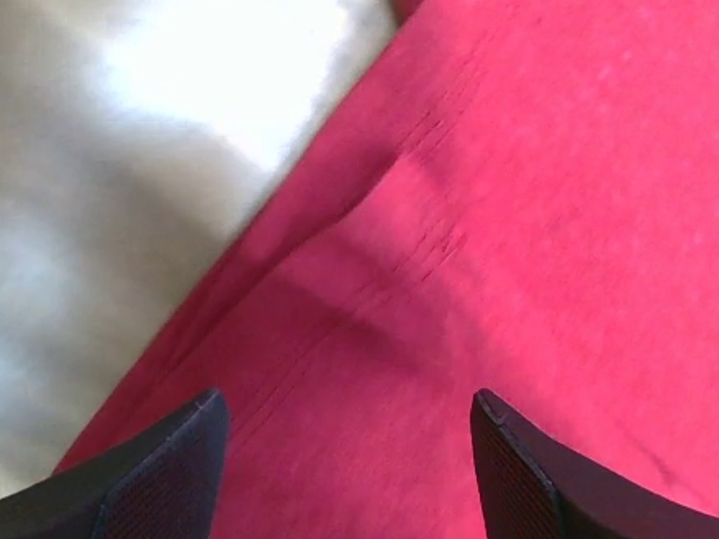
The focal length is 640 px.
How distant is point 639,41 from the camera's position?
7.11 inches

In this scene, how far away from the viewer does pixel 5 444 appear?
150 millimetres

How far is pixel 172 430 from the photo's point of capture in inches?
4.55

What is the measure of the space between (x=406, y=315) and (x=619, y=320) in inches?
2.73

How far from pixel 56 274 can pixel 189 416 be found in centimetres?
5.1

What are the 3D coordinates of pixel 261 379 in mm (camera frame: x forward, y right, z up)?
(163, -25, -28)

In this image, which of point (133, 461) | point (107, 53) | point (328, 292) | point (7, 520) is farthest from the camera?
point (328, 292)

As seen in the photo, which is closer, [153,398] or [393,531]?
[153,398]

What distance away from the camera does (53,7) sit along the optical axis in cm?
13.9

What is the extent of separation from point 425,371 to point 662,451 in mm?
91

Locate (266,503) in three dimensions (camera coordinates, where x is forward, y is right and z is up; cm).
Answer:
(16.9, -2.5, -6.3)

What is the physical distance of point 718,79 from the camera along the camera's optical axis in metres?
0.190

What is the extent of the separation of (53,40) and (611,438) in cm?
18.4

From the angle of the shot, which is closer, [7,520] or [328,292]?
[7,520]

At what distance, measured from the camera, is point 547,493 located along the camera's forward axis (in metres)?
0.084

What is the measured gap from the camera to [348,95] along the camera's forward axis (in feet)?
0.523

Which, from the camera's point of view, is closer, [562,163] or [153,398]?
[153,398]

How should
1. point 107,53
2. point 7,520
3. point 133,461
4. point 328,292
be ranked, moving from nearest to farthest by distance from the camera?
1. point 7,520
2. point 133,461
3. point 107,53
4. point 328,292

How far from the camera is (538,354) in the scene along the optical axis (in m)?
0.184

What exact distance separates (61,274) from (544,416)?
0.136m

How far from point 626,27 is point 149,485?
16.6cm

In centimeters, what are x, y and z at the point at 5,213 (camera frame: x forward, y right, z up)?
(14.2, -7.7, 1.2)

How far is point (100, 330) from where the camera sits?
0.498 feet
